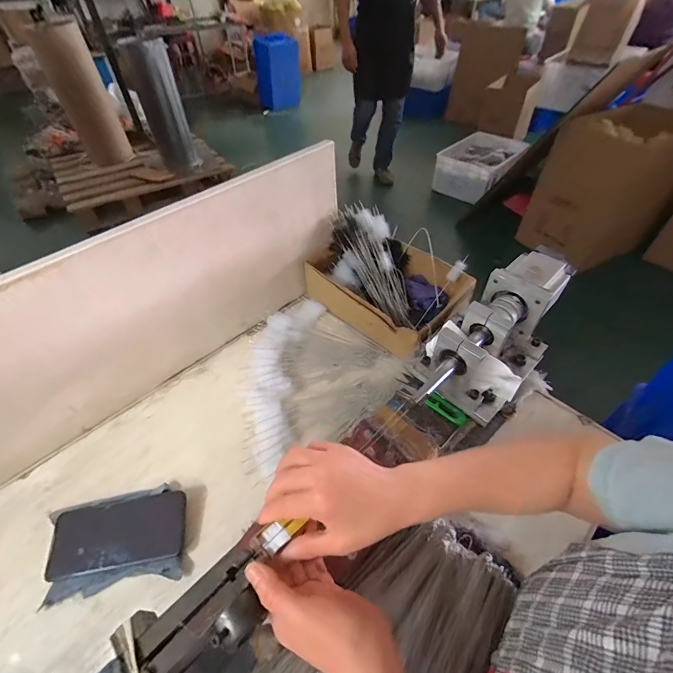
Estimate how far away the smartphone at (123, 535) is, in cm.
44.7
